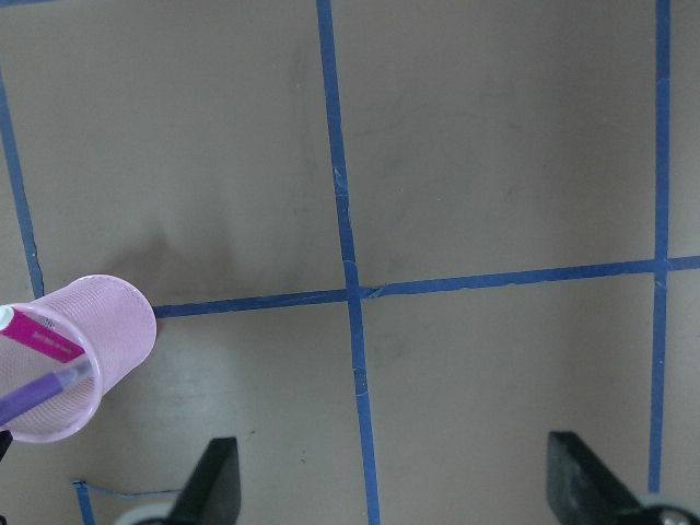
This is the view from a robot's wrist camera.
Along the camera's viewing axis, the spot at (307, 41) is thirty-six centimetres out.
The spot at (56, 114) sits thirty-eight centimetres from the camera.
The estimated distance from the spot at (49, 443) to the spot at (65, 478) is three centimetres.
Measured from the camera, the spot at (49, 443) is forty-three centimetres away.
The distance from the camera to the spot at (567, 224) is thirty-nine centimetres.
